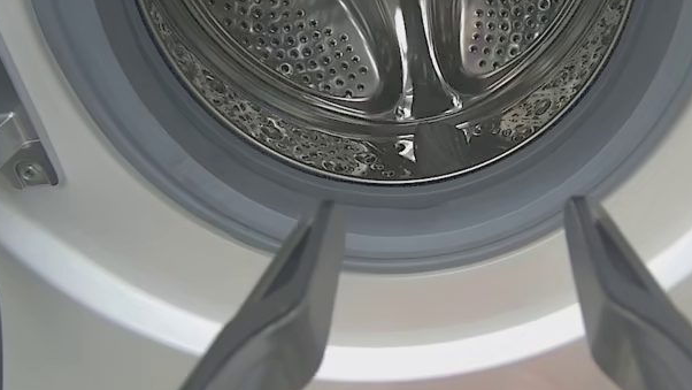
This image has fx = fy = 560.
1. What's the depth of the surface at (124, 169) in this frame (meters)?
Approximately 0.289 m.
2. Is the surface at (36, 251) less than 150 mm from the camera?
No.
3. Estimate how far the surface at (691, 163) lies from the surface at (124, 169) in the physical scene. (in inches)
Approximately 11.1 in.
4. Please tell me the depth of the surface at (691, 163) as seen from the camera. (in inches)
Approximately 10.5 in.
